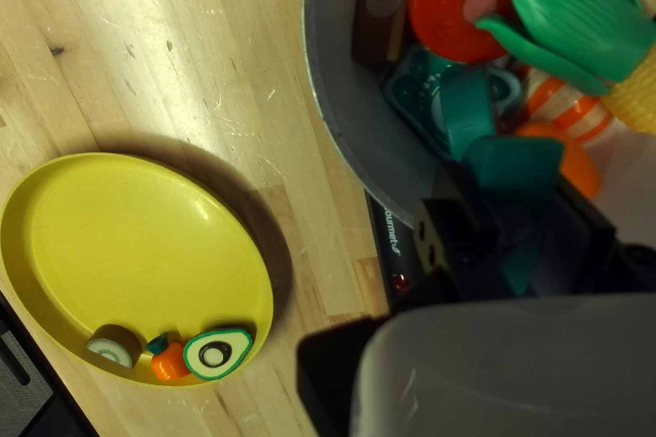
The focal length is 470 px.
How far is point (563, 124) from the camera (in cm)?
21.1
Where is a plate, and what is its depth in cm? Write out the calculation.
Location: (131, 253)
Opposite edges: (15, 188), (258, 350)
Size in pixels = sqrt((258 - 15)^2 + (350 - 188)^2) = 292 px
Real size ≈ 25.0 cm
Distance from the camera = focal length * real size / size in pixels = 470 * 25.0 / 292 = 40.2 cm
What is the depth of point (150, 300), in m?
0.451
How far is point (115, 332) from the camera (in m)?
0.467
